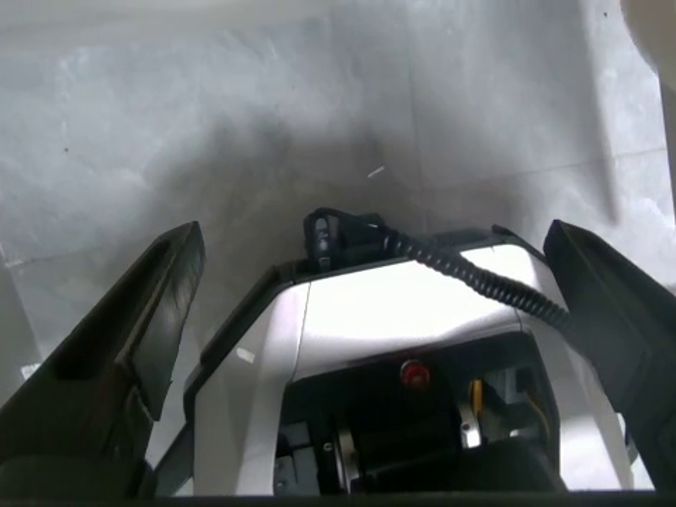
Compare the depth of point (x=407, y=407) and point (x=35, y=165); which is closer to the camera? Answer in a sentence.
Point (x=407, y=407) is closer to the camera.

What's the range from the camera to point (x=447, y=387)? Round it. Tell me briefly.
0.47 metres.

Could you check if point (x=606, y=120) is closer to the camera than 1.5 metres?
Yep.

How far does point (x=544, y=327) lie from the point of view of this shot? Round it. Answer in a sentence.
Its depth is about 0.47 metres.

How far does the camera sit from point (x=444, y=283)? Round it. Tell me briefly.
0.43 metres or so.

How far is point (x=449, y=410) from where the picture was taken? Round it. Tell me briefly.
Roughly 0.48 metres.

